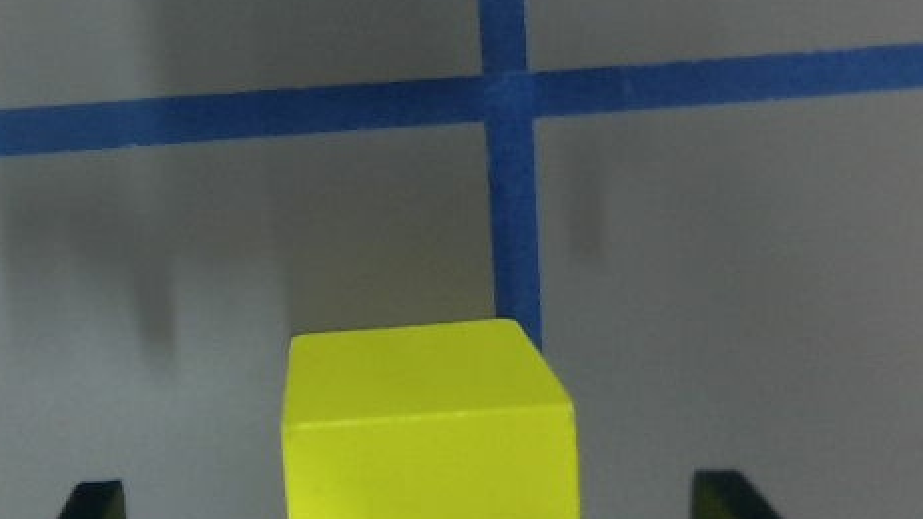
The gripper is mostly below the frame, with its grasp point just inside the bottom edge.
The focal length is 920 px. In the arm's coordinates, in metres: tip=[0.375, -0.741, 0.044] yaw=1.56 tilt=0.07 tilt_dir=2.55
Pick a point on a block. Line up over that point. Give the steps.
Block: at (429, 440)
Where the gripper would land: (402, 497)
Offset right in the picture ≈ 0.005 m
Offset up in the picture ≈ 0.011 m
Picture right, in the arm's axes = (cos(yaw), sin(yaw)) = (cos(1.56), sin(1.56)) = (0.011, 1.000)
Picture up, in the arm's axes = (-sin(yaw), cos(yaw)) = (-1.000, 0.011)
Move = offset right × picture right + offset up × picture up = 0.005 × (0.011, 1.000) + 0.011 × (-1.000, 0.011) = (-0.011, 0.005) m
Target = tip + move = (0.375, -0.741) + (-0.011, 0.005) = (0.364, -0.736) m
Distance to move = √((-0.011)² + 0.005²) = 0.012 m
Lined up before the move (within 0.02 m)? 0.012 < 0.02, so yes
